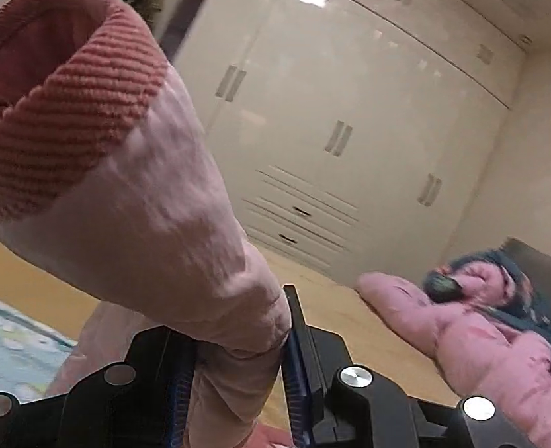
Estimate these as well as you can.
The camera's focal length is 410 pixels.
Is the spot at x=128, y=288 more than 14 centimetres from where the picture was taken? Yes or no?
No.
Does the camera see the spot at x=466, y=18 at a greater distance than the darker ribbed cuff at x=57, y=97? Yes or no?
Yes.
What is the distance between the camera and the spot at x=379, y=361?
115.8 centimetres.
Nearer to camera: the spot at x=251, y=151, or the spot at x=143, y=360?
The spot at x=143, y=360.
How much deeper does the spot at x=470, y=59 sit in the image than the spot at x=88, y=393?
262.2 centimetres.
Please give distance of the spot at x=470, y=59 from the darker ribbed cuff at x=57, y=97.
329.6 centimetres.
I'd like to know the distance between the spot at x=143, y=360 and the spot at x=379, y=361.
119.7 centimetres.
